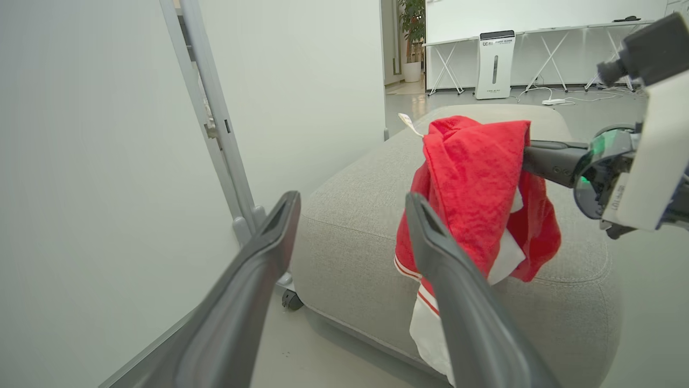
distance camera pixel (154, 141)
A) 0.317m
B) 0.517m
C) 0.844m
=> B)
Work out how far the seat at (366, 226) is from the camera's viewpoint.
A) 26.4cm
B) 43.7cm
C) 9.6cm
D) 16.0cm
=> B)
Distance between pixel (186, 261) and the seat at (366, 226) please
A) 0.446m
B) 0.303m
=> A)
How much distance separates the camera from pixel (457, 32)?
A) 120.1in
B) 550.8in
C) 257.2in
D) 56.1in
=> A)
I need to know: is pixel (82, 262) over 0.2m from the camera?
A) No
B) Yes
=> B)
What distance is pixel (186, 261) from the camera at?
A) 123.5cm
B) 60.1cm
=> B)
